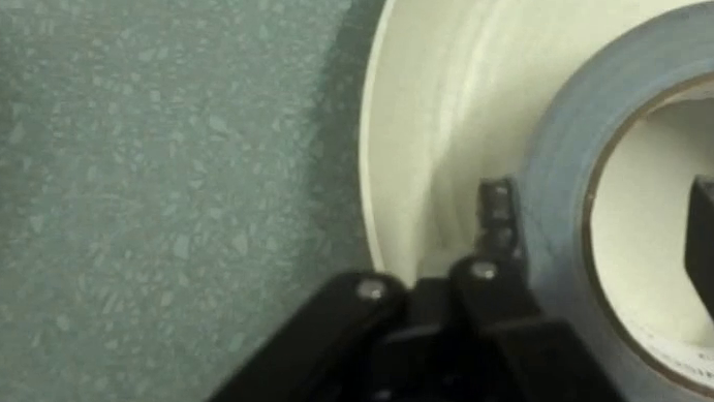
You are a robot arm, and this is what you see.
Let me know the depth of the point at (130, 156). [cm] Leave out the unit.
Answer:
28.4
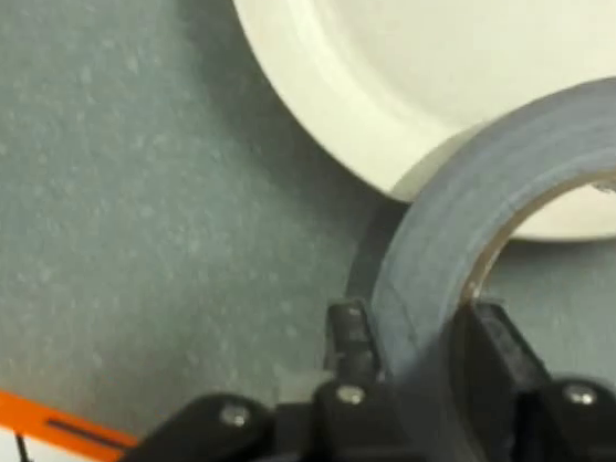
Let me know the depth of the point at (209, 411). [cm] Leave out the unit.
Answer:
11.9
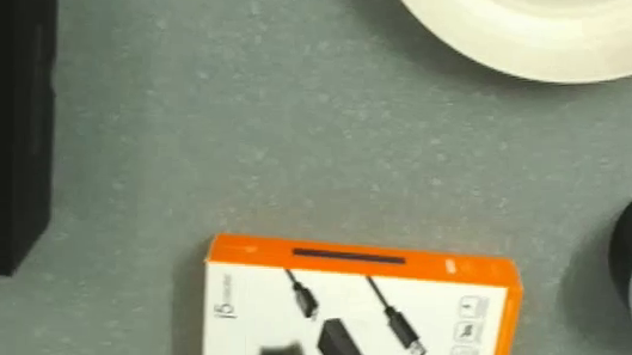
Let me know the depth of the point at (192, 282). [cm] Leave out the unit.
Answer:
58.9
